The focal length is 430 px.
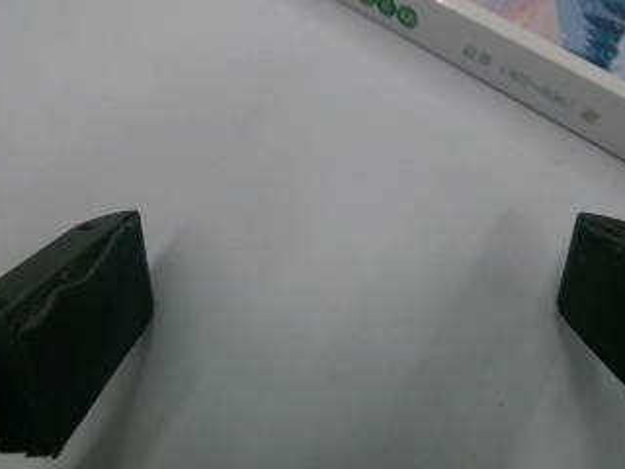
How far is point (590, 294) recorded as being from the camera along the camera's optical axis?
7.7cm

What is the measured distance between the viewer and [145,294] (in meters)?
0.09

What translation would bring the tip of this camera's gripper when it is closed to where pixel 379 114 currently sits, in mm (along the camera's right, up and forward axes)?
(5, 35, 5)

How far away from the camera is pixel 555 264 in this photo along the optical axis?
0.10 metres

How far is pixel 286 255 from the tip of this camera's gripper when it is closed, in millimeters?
22

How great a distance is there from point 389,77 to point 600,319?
3.24 inches

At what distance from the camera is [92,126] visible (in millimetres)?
115

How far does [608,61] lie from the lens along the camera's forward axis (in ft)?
0.39

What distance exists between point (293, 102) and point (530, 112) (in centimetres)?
6.7

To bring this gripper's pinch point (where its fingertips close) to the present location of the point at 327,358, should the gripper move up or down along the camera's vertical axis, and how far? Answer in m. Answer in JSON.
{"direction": "down", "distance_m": 0.025}

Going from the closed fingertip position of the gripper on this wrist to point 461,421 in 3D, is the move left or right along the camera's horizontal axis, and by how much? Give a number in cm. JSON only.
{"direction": "right", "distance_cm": 1.8}

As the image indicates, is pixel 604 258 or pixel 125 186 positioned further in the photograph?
pixel 125 186

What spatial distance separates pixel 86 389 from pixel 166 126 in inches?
2.82

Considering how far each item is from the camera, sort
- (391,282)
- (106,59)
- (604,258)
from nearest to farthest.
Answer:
1. (604,258)
2. (391,282)
3. (106,59)

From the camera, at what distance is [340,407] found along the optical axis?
9.0 centimetres

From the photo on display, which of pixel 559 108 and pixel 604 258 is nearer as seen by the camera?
pixel 604 258

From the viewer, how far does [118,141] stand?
11.3 centimetres

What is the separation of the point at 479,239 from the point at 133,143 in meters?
0.09

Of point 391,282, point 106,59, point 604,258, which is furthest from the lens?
point 106,59

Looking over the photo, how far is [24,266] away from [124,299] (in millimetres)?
17

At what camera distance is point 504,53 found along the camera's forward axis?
10.8 centimetres

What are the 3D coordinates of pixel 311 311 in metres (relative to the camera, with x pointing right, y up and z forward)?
(0.000, -0.018, 0.097)

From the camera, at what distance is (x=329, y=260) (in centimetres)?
10.1

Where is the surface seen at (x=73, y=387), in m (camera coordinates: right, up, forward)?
(-0.036, -0.023, 0.065)

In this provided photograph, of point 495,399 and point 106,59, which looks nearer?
point 495,399

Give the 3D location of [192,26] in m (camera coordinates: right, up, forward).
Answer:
(-0.036, 0.063, 0.128)
